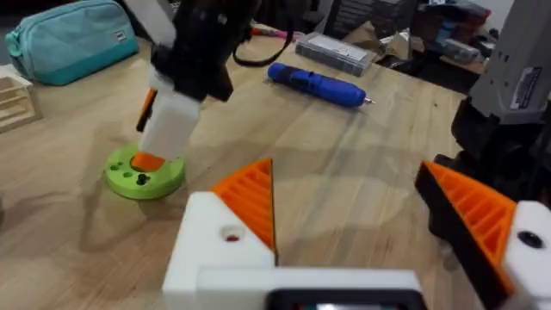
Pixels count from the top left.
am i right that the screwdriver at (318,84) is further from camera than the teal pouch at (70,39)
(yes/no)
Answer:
Yes
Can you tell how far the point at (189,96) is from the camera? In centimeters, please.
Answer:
Depth: 26.9 centimeters.
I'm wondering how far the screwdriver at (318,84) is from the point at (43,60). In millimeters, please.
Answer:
Looks like 462 millimeters.
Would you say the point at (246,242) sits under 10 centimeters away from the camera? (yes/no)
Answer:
No
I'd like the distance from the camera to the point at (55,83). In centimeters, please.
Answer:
About 49.5 centimeters from the camera.
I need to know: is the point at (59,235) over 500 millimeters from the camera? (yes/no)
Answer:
No
